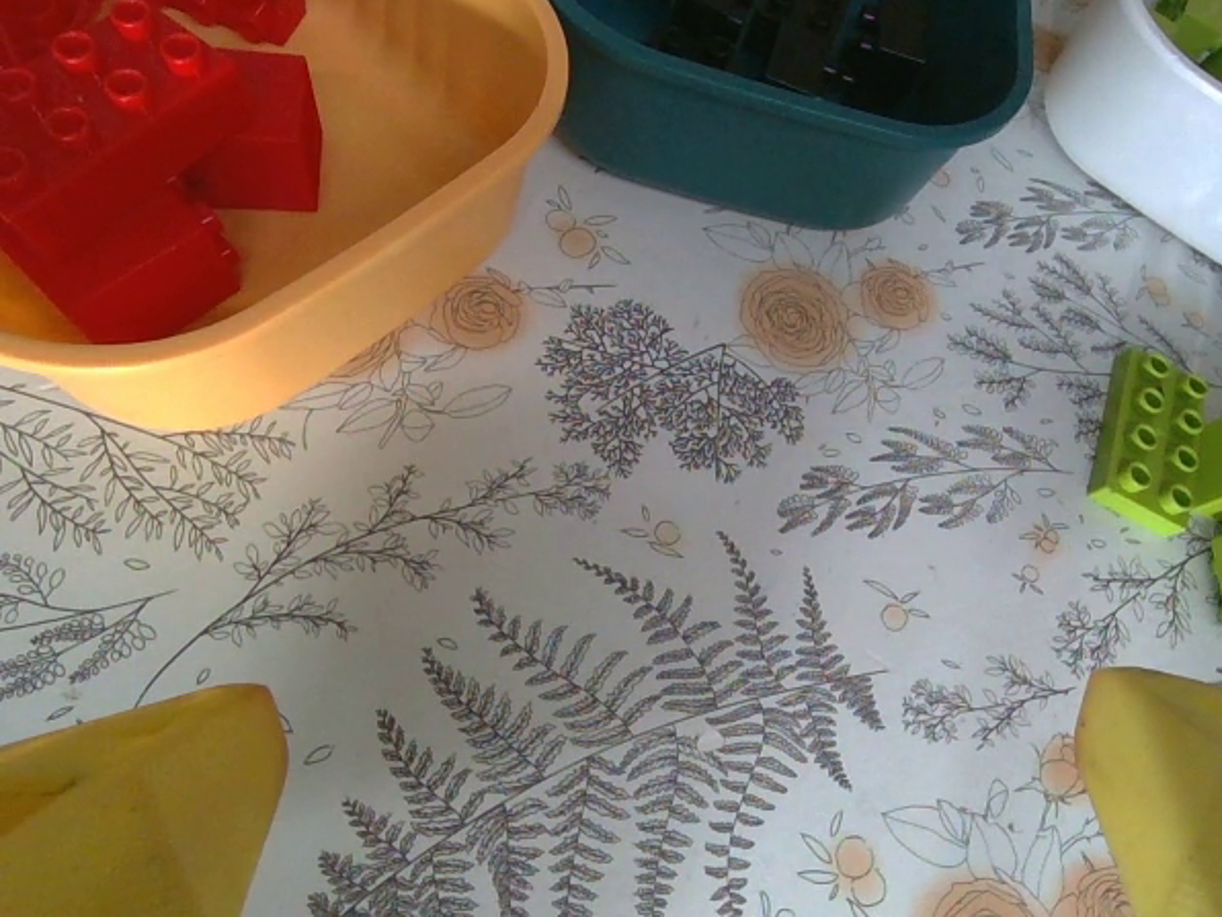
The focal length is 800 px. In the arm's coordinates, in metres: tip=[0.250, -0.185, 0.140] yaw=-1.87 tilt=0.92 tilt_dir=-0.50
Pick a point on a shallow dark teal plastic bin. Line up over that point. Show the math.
Shallow dark teal plastic bin: at (677, 126)
Going straight down, the gripper lands at: (556, 767)
Error right in the picture ≈ 0.022 m
Error up in the picture ≈ 0.176 m
Picture right, in the arm's axes = (cos(yaw), sin(yaw)) = (cos(-1.87), sin(-1.87)) = (-0.295, -0.956)
Picture up, in the arm's axes = (-sin(yaw), cos(yaw)) = (0.956, -0.295)
Move = error right × picture right + error up × picture up = 0.022 × (-0.295, -0.956) + 0.176 × (0.956, -0.295) = (0.162, -0.073) m
New position = tip + move = (0.250, -0.185) + (0.162, -0.073) = (0.412, -0.258) m
Length of the move = √(0.162² + (-0.073)²) = 0.178 m
Lined up before the move (within 0.02 m)? 0.178 ≥ 0.02, so no
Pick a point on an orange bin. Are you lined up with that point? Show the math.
Orange bin: at (431, 44)
Going straight down, the gripper lands at: (556, 767)
Error right in the picture ≈ -0.054 m
Error up in the picture ≈ 0.213 m
Picture right, in the arm's axes = (cos(yaw), sin(yaw)) = (cos(-1.87), sin(-1.87)) = (-0.295, -0.956)
Picture up, in the arm's axes = (-sin(yaw), cos(yaw)) = (0.956, -0.295)
Move = error right × picture right + error up × picture up = -0.054 × (-0.295, -0.956) + 0.213 × (0.956, -0.295) = (0.220, -0.011) m
New position = tip + move = (0.250, -0.185) + (0.220, -0.011) = (0.470, -0.196) m
Length of the move = √(0.220² + (-0.011)²) = 0.220 m
Lined up (within 0.02 m)? 0.220 ≥ 0.02, so no
